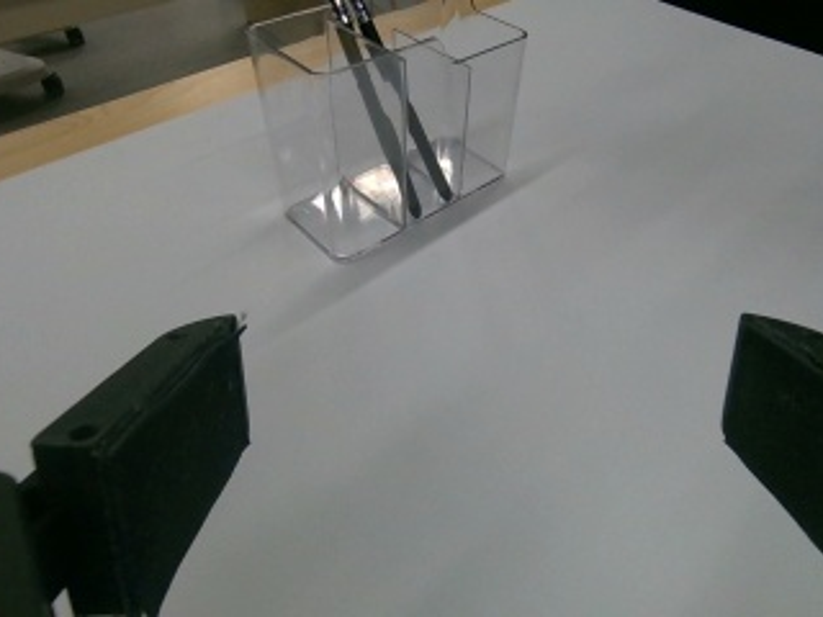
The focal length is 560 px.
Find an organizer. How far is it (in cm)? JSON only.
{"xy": [387, 116], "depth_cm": 24.8}
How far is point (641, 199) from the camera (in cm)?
33.5
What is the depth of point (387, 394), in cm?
23.7
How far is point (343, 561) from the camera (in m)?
0.191
